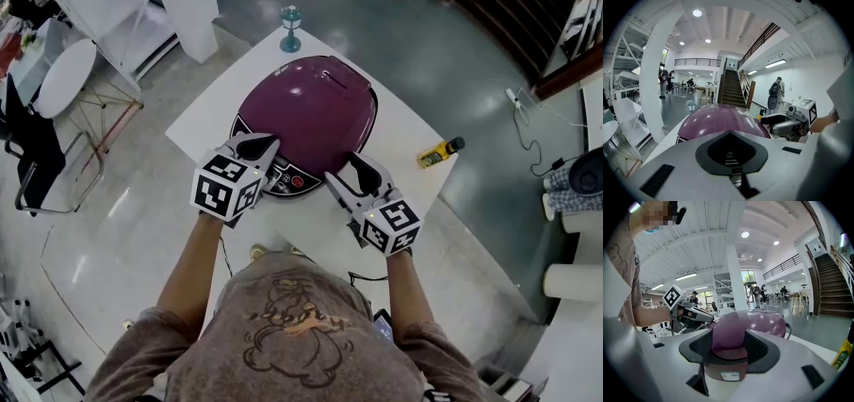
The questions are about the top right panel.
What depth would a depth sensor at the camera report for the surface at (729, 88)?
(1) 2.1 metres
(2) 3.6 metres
(2)
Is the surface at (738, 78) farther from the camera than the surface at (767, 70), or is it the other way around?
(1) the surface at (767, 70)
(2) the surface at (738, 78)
(2)
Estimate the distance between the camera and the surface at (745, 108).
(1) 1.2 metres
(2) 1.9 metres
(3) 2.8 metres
(3)
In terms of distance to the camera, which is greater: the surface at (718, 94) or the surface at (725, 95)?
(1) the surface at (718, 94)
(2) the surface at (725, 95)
(2)
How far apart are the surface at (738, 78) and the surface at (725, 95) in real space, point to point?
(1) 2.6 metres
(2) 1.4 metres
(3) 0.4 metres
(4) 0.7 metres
(1)
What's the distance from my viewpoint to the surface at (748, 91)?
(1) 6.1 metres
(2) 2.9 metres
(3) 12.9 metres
(2)
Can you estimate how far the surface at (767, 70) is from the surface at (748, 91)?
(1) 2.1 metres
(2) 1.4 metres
(1)
